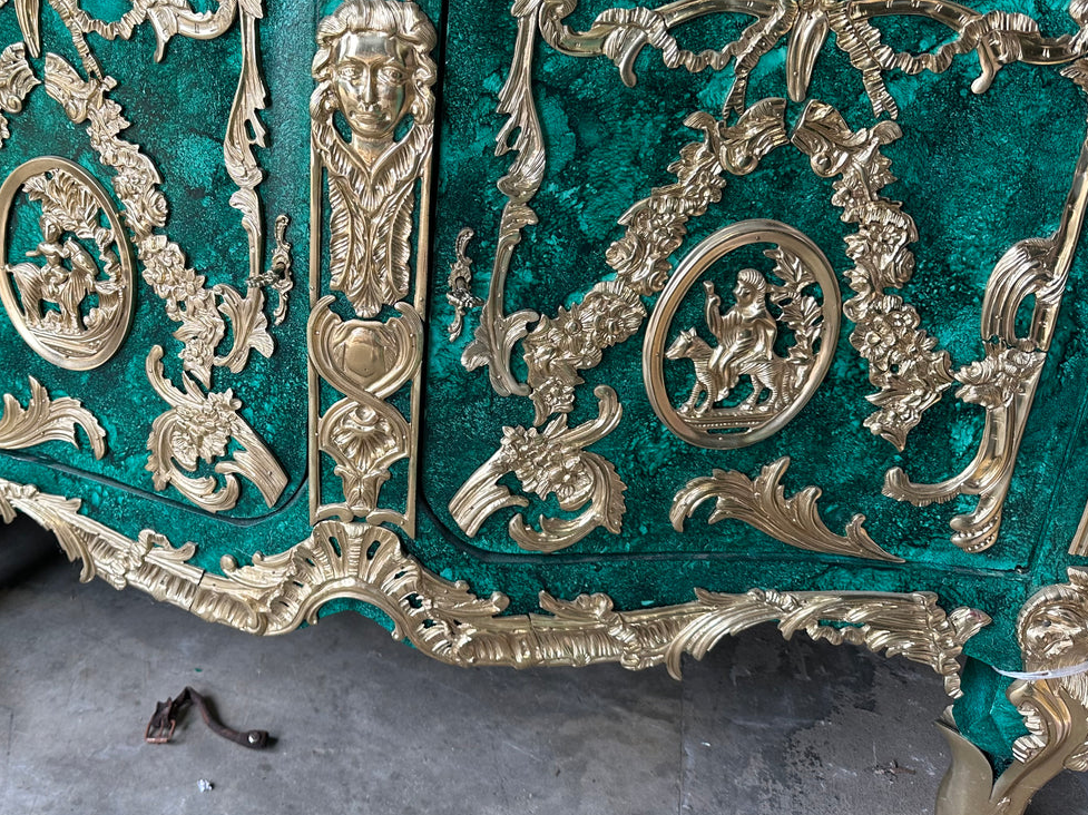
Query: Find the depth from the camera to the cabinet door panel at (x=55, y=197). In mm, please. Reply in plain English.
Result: The cabinet door panel at (x=55, y=197) appears at a camera distance of 1433 millimetres.
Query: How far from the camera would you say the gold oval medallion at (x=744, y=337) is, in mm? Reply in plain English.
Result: The gold oval medallion at (x=744, y=337) is at a depth of 1338 millimetres.
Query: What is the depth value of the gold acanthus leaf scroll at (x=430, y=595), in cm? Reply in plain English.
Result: The gold acanthus leaf scroll at (x=430, y=595) has a depth from the camera of 143.1 centimetres.
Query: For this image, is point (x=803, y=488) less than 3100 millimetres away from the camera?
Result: Yes.
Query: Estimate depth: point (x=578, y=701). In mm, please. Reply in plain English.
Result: The range from the camera to point (x=578, y=701) is 1757 millimetres.
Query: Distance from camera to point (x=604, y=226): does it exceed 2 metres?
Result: No.
